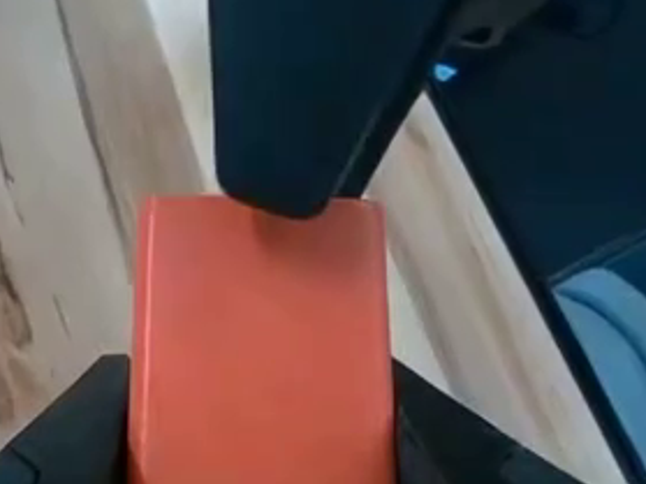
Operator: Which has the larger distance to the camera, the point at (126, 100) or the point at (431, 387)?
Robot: That's the point at (126, 100).
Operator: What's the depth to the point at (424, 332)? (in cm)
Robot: Looks like 29.8 centimetres.
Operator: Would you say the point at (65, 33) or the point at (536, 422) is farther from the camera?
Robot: The point at (536, 422) is further away.
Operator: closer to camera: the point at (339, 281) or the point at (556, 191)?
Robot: The point at (339, 281) is closer.
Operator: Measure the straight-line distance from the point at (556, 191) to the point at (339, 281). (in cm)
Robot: Close to 69.6 centimetres.
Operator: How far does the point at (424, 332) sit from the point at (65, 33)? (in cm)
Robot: 17.1 centimetres or so.
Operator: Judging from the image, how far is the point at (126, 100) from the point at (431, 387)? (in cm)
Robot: ~18.7 centimetres
